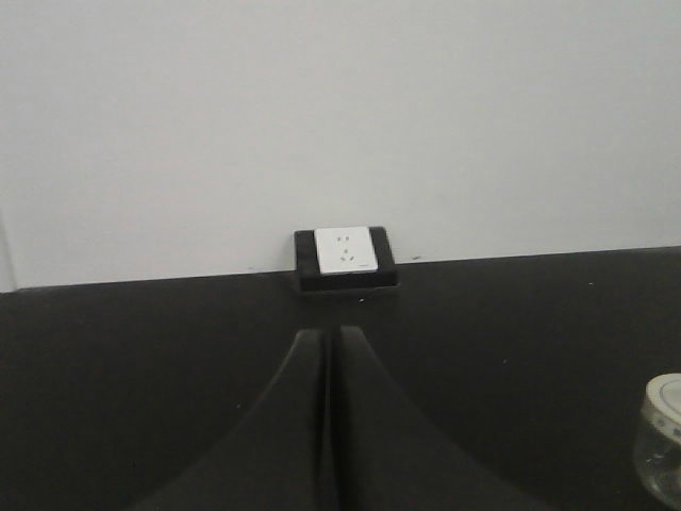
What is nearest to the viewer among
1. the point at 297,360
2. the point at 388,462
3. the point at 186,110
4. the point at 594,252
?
the point at 388,462

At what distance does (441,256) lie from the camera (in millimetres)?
879

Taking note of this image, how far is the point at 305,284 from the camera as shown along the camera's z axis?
2.493 ft

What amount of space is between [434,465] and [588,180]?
36.13 inches

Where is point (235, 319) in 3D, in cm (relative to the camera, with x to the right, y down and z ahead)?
(-12.1, 11.4, 68.4)

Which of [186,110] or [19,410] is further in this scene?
[186,110]

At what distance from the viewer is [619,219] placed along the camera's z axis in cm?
90.7

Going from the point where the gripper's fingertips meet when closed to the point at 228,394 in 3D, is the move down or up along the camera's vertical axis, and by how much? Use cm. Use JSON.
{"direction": "down", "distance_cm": 13.4}

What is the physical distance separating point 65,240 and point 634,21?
0.918 m

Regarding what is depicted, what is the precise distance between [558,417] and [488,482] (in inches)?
19.47

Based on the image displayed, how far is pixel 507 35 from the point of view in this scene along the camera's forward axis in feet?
2.555

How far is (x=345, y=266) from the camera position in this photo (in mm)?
769

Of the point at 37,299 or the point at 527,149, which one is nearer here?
the point at 37,299

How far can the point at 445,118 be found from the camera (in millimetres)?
804

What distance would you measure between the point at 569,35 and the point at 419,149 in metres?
0.278

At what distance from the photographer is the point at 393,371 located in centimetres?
56.9

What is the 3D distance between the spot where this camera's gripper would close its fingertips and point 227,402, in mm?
433

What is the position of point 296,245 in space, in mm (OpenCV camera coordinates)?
(-49, 19, 797)

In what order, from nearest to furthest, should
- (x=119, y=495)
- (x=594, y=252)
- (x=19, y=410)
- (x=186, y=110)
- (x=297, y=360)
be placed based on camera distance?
(x=297, y=360) → (x=119, y=495) → (x=19, y=410) → (x=186, y=110) → (x=594, y=252)

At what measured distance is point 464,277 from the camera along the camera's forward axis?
814mm

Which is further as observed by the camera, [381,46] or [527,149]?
[527,149]

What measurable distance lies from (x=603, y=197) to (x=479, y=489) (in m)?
0.944

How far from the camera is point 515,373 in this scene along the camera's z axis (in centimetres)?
56.4

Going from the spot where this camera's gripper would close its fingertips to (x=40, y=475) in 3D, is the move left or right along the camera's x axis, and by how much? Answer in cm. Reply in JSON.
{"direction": "left", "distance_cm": 23.4}

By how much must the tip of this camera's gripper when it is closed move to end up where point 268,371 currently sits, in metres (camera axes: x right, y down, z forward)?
(-0.065, 0.121, 0.451)

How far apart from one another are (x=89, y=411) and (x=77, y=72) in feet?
1.484

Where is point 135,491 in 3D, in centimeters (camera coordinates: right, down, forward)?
(-15.1, 20.2, 41.2)
